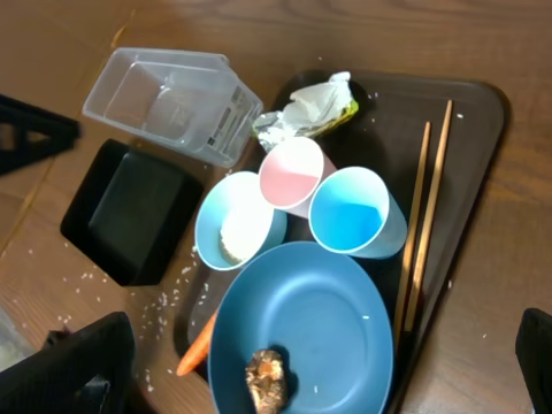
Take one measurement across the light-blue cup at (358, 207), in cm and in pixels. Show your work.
Actual span ≈ 7.8 cm
Edge pixels: (358, 167), (358, 257)
Span in pixels = 257 − 167 = 90 px
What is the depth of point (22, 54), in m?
0.764
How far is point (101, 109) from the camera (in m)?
0.643
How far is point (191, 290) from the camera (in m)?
0.496
